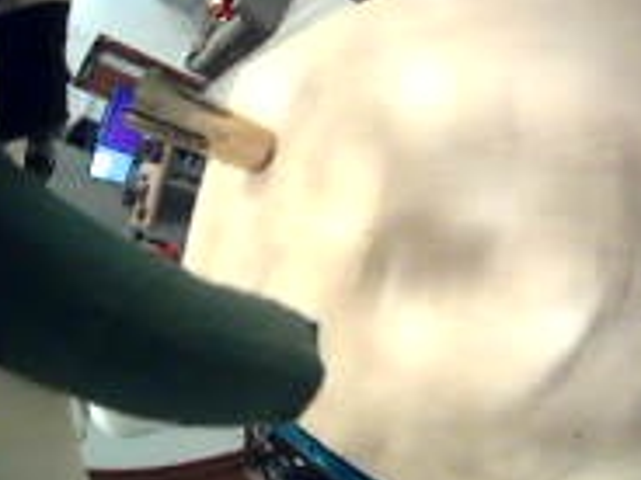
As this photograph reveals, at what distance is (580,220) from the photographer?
162 mm

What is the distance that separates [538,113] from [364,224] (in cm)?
24.2

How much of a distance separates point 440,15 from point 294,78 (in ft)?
1.15

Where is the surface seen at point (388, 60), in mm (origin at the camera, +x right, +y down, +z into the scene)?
(104, -280, 340)

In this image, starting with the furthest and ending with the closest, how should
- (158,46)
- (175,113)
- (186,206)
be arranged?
1. (158,46)
2. (186,206)
3. (175,113)

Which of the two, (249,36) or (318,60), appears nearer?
(318,60)

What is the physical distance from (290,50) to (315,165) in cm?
41.0

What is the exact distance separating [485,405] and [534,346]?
7.3 centimetres

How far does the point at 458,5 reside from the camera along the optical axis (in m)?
0.26

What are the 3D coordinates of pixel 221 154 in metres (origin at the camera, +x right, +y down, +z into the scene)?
(-0.195, -0.159, 0.472)

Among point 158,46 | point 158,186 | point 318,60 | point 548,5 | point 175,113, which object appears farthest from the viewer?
point 158,46

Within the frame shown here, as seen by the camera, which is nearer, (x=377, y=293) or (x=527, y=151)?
(x=527, y=151)

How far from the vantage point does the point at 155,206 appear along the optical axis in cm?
130.3

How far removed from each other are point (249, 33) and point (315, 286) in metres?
3.20

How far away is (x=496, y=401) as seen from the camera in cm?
19.3

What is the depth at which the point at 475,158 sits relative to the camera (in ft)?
0.78

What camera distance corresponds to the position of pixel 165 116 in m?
0.36

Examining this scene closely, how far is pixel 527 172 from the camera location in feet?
0.65

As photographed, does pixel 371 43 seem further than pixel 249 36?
No

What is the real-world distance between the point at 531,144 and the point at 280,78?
585mm

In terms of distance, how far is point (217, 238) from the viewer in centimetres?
62.3

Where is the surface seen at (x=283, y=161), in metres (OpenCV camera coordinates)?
(-0.072, -0.148, 0.485)

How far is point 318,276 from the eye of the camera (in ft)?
1.23
